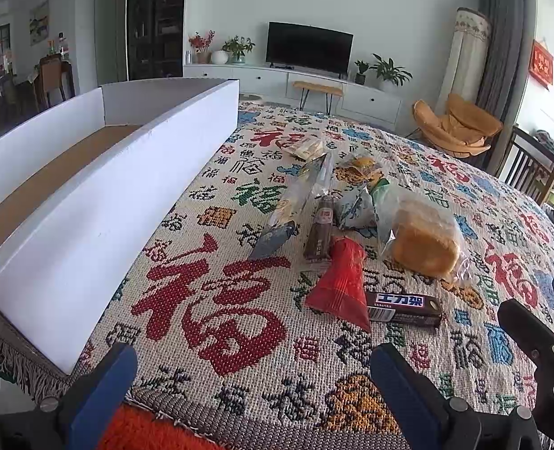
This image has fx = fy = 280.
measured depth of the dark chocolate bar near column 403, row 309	0.193 metres
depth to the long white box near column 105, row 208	0.163 metres
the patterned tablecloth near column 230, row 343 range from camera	0.173 metres
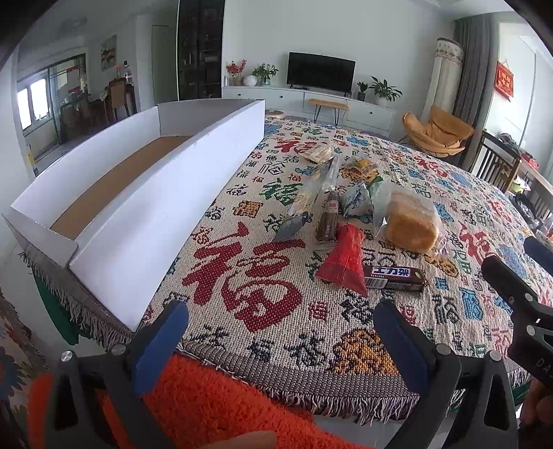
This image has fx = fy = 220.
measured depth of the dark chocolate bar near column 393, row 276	0.192 metres
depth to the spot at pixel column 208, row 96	2.756 metres
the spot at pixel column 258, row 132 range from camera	0.449 metres
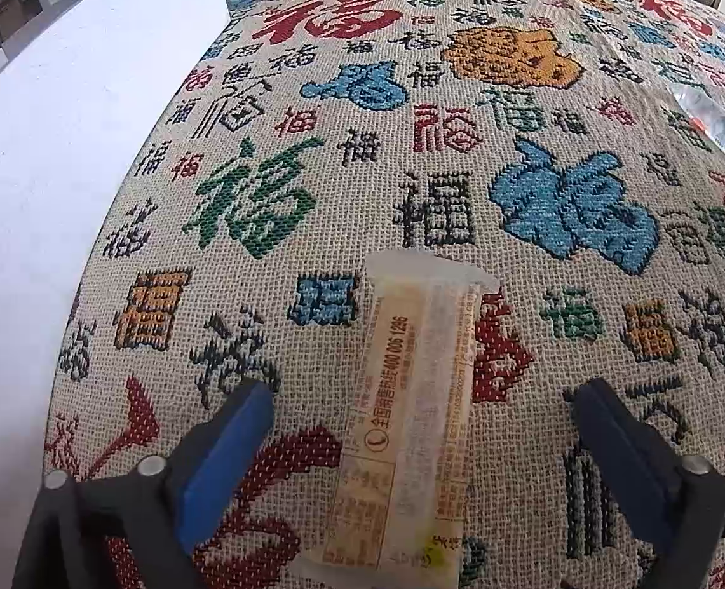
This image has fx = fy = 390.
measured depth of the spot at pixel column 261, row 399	0.105 metres
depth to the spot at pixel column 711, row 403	0.091 metres
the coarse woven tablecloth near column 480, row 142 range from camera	0.161 metres
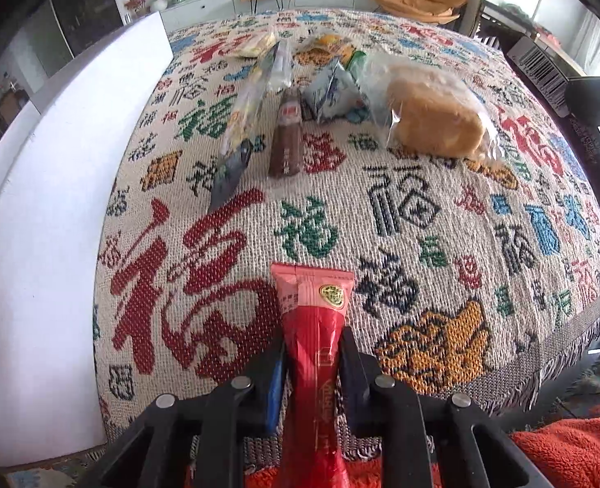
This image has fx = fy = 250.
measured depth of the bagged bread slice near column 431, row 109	0.134 metres
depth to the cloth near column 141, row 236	0.149 metres
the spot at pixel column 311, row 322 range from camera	0.098 metres
